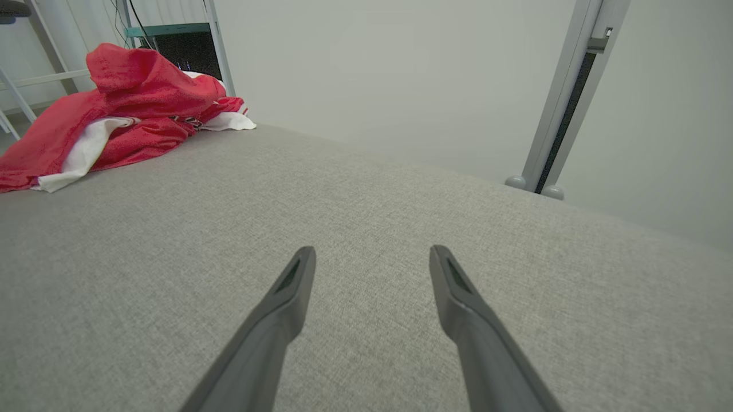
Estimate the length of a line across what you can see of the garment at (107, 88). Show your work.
Physical span ≈ 12.5 cm
Edges: (98, 47), (126, 164)
Span in the image = √((126 − 98)² + (164 − 47)²) = 120 px
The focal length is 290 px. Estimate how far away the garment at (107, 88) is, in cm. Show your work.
Depth = focal length × physical span / span in the image = 290 × 12.5 / 120 = 30.2 cm
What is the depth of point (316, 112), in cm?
81.1
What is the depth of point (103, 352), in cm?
12.9
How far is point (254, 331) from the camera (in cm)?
6.9
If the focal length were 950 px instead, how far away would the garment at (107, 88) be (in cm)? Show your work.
Depth = focal length × physical span / span in the image = 950 × 12.5 / 120 = 99.0 cm
